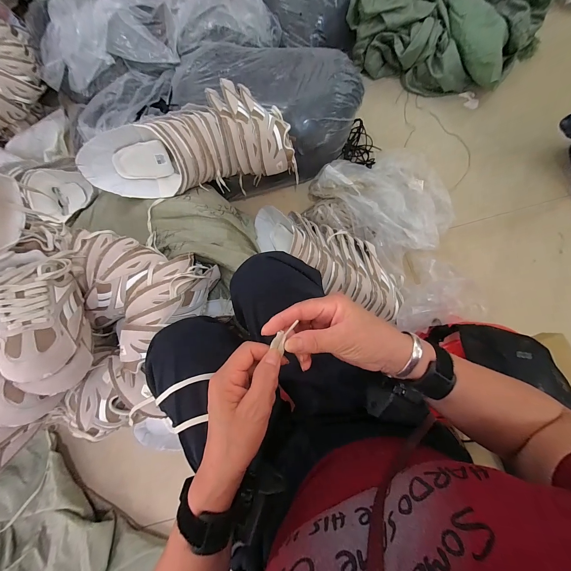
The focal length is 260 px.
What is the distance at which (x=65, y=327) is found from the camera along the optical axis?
45.2 centimetres

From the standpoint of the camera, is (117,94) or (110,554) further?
(117,94)

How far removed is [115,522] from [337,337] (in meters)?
0.853

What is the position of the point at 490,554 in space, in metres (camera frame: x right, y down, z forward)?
(0.115, 0.150, 0.145)

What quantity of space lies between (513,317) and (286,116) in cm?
92.6

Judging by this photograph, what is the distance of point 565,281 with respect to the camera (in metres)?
0.796

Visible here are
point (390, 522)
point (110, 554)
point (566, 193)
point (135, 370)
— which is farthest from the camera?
point (566, 193)

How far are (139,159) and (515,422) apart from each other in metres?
0.831

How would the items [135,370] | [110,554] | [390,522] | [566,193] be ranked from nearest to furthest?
[390,522], [135,370], [110,554], [566,193]

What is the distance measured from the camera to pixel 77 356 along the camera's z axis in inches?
17.78

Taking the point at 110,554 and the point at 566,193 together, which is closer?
the point at 110,554

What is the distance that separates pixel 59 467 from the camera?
27.11 inches

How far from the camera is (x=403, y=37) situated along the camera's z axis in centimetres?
79.2

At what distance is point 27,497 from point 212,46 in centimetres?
134.0

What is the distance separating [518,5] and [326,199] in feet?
2.563

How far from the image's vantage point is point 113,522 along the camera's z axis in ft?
2.182

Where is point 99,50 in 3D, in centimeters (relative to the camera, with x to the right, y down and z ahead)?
(-56.7, -71.5, 79.0)

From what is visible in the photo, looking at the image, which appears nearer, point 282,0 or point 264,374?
point 264,374

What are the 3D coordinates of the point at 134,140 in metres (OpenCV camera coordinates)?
(-0.352, -0.338, 0.605)

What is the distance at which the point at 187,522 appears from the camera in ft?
0.734

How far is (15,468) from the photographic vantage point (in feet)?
2.283

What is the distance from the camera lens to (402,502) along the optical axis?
0.621ft

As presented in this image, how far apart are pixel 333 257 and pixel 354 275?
0.238 feet
